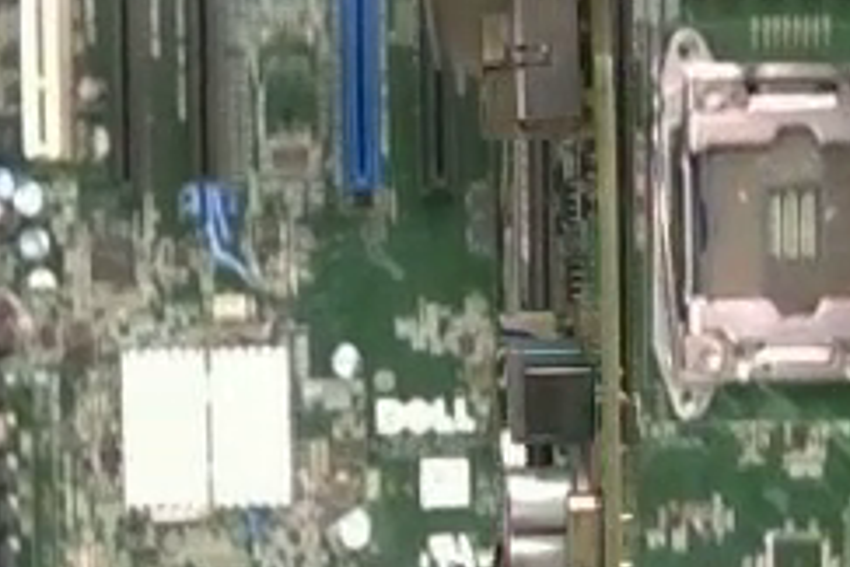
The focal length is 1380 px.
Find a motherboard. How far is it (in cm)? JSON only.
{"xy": [285, 313], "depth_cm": 36.8}
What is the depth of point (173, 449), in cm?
36.2
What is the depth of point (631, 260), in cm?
37.0
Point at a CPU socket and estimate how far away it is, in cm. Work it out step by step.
Position in the image: (792, 162)
Endpoints: (790, 64), (790, 379)
Apparent size = 379 − 64 = 315 px
True size ≈ 8.4 cm
Distance = focal length × true size / apparent size = 1380 × 8.4 / 315 = 36.8 cm
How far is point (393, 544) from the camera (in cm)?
37.3
